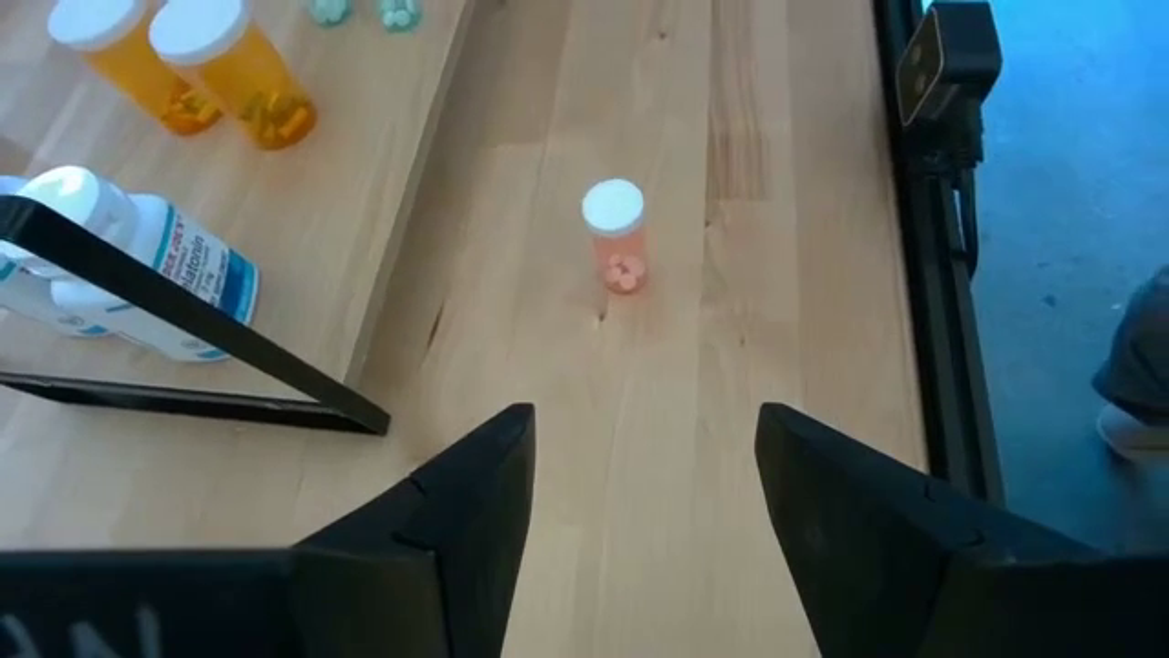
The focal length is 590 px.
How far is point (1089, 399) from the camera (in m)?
1.006
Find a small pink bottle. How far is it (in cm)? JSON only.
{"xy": [614, 201], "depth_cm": 25.3}
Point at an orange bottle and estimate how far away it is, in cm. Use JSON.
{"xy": [209, 39], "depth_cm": 26.0}
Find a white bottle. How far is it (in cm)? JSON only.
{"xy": [139, 222], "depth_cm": 22.0}
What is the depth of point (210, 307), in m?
0.179
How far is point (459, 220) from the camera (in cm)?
33.9
